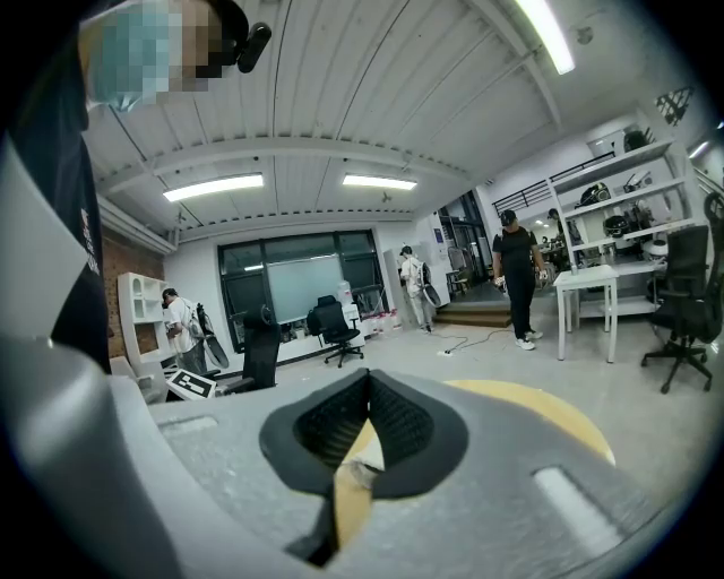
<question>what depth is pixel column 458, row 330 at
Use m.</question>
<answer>The camera is 2.836 m from pixel column 458, row 330.</answer>
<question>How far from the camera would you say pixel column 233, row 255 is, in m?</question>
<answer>Somewhere near 3.187 m.</answer>
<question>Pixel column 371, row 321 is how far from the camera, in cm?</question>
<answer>355.9 cm or so.</answer>
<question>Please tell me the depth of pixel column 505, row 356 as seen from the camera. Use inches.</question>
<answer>Its depth is about 62.4 in.</answer>
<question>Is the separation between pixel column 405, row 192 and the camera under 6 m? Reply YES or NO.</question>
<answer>YES</answer>
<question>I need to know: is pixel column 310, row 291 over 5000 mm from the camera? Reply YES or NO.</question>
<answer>NO</answer>
